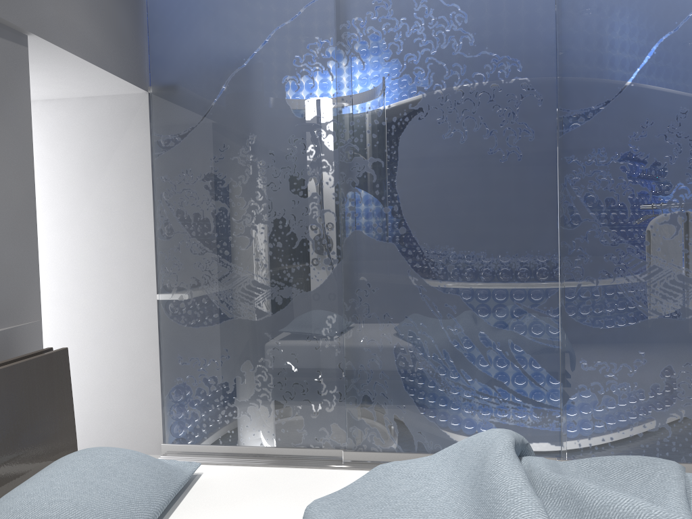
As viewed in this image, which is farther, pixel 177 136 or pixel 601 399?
pixel 177 136

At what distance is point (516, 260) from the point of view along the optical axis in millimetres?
2942

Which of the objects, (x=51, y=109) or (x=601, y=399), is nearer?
(x=601, y=399)

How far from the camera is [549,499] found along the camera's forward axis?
1.59m

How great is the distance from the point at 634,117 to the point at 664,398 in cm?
133

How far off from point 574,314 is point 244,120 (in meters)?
1.93

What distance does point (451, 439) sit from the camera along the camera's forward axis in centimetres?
303

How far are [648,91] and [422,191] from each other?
1134mm

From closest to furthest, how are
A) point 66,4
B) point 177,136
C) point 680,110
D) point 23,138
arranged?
1. point 23,138
2. point 66,4
3. point 680,110
4. point 177,136

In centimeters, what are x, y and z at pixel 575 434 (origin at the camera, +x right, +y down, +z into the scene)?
(111, 85, 291)

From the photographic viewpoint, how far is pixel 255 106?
10.3 feet

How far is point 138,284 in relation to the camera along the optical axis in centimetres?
331

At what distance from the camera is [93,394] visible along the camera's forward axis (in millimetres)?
3389

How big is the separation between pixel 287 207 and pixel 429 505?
1848 mm

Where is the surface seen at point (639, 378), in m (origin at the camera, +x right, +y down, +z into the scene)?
(1.40, 0.57, 2.85)

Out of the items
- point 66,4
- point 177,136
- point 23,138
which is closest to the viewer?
point 23,138

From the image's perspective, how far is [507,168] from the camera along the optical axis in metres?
2.93

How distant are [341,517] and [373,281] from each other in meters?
1.64

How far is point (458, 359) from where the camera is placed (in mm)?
3010

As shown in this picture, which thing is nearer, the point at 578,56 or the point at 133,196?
the point at 578,56

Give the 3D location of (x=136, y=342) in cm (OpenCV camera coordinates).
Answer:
(-116, 46, 333)

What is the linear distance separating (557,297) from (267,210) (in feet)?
5.02

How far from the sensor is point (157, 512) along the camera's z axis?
1.61 metres
